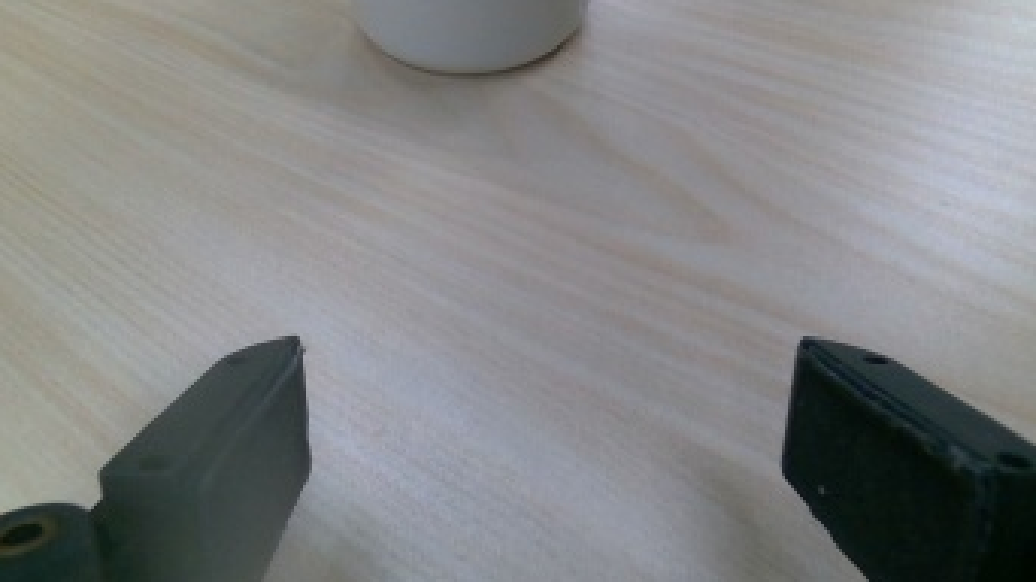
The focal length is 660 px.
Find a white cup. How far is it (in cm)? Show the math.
Pixel: (461, 22)
Edges: (358, 21), (580, 21)
Size in pixels = 580 − 358 = 222 px
Actual size ≈ 6.1 cm
Depth = focal length × actual size / size in pixels = 660 × 6.1 / 222 = 18.1 cm
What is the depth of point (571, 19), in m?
0.182
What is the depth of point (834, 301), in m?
0.141
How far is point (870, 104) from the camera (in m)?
0.175
